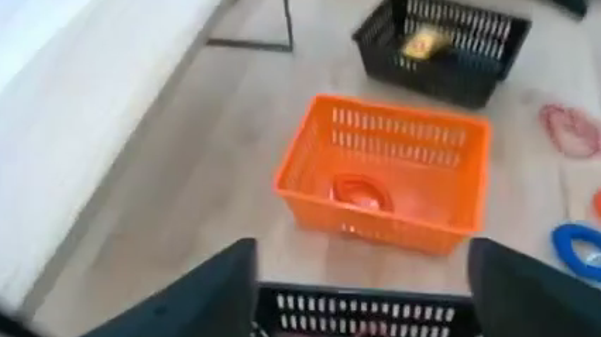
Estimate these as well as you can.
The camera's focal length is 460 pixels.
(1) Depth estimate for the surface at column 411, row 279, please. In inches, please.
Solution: 13.7
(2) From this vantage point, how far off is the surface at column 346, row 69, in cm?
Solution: 51.8
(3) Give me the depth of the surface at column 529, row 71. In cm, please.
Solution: 48.8
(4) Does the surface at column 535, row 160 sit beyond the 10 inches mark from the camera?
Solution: Yes
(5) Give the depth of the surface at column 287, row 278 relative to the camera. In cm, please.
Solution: 36.0
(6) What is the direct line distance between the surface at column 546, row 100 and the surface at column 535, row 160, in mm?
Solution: 85
